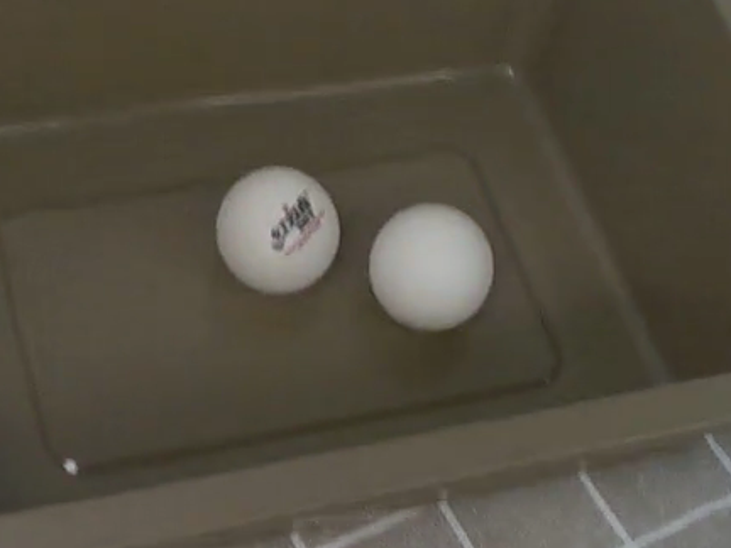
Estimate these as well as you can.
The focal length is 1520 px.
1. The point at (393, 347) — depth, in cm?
52.0 cm.
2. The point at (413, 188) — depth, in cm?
55.4 cm.
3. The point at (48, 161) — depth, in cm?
52.5 cm.
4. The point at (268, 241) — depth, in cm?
49.3 cm.
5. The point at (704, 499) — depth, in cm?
52.4 cm.
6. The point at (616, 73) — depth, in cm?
54.0 cm.
